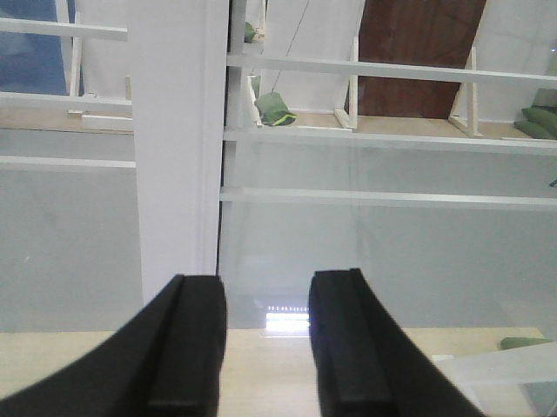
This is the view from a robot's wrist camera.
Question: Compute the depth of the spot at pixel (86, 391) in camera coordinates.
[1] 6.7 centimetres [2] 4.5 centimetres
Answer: 1

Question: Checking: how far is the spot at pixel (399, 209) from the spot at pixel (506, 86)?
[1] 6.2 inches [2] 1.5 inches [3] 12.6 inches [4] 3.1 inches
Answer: 1

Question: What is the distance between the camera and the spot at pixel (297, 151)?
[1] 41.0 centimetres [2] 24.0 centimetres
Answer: 1

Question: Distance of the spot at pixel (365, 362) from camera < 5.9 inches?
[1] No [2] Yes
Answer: 2

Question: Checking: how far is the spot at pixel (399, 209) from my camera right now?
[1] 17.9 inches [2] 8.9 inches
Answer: 1

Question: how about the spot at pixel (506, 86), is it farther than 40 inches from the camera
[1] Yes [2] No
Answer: 2

